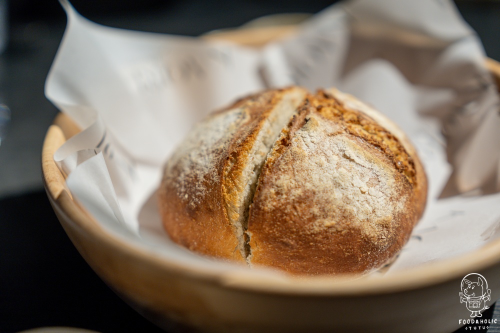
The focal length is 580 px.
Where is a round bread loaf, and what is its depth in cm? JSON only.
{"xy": [295, 185], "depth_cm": 26.3}
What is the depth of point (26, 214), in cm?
33.0
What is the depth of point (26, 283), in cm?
28.2
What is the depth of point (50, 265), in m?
0.292
